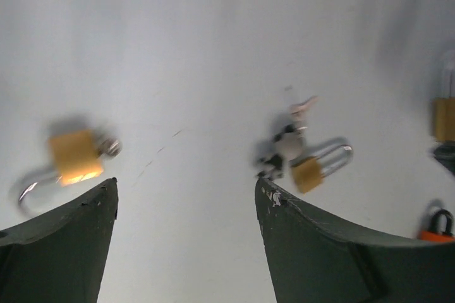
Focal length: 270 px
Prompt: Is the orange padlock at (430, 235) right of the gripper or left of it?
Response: right

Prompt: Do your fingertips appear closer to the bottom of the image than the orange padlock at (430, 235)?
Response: no

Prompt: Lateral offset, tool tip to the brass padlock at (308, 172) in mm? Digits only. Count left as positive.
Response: -117

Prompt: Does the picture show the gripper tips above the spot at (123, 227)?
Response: yes

